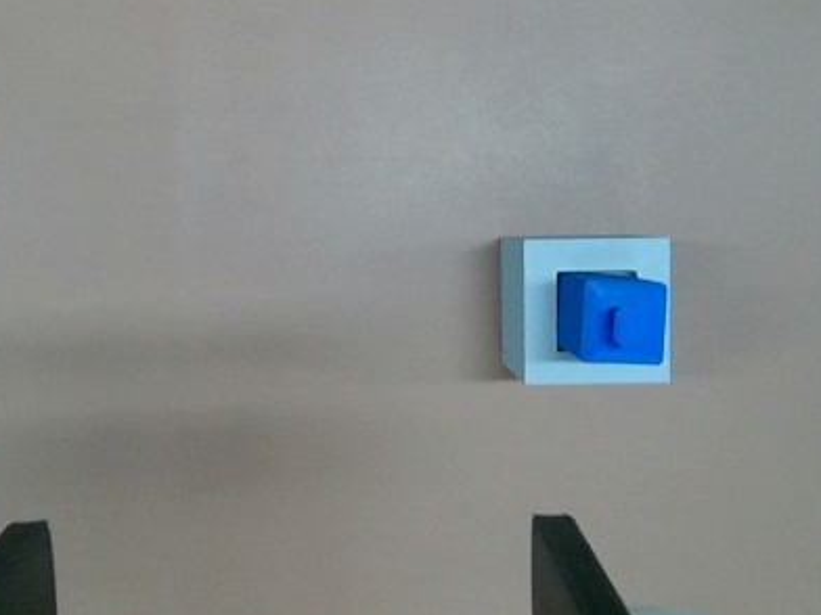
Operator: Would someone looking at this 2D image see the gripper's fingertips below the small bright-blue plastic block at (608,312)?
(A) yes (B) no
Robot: A
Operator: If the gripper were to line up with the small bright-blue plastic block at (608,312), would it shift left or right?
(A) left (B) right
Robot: B
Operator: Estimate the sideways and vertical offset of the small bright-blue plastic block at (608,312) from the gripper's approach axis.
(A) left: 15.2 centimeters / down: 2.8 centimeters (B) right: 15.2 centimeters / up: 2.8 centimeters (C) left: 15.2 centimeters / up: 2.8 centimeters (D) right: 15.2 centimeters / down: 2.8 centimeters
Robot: D
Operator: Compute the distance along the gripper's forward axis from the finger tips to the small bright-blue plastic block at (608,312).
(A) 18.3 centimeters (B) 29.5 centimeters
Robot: B
